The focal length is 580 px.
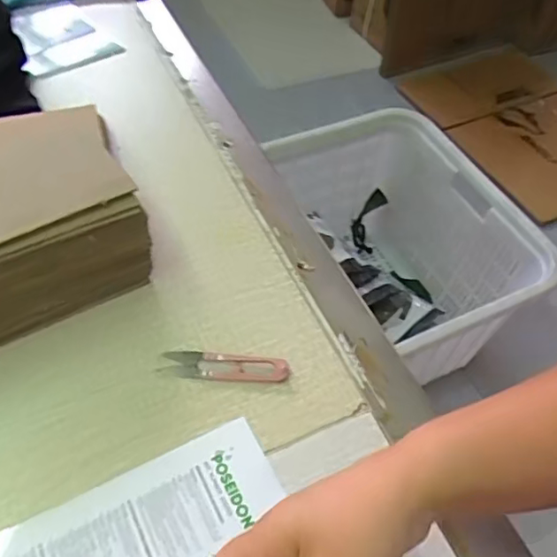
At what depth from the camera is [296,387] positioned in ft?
1.542

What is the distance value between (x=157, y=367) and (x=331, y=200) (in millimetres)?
1215

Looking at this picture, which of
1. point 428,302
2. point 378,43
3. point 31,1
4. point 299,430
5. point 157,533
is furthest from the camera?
point 378,43

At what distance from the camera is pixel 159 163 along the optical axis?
60.7cm

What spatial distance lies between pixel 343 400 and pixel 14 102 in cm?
47.4

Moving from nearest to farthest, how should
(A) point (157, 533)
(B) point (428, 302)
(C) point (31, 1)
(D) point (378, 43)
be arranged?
(A) point (157, 533) < (C) point (31, 1) < (B) point (428, 302) < (D) point (378, 43)

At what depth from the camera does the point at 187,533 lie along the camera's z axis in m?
0.394

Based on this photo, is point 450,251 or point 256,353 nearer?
point 256,353

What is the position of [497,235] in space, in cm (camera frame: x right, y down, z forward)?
(53.1, -10.4, 141.1)

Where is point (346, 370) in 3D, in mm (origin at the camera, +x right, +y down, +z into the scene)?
(56, 76, 479)

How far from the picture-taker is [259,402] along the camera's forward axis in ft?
1.498

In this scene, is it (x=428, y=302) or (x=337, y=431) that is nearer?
(x=337, y=431)

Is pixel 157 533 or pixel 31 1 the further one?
pixel 31 1

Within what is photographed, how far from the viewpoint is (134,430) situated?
43.7cm

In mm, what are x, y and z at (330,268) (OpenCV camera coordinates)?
(49, -10, 546)

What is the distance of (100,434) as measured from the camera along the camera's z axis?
0.432m

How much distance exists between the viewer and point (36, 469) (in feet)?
1.359

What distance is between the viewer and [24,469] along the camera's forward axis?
414 millimetres

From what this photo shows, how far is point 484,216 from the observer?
1410 millimetres

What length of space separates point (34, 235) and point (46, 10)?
0.488 m

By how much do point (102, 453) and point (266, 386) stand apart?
0.434 feet

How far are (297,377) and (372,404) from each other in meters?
0.064

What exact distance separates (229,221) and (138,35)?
1.072 ft
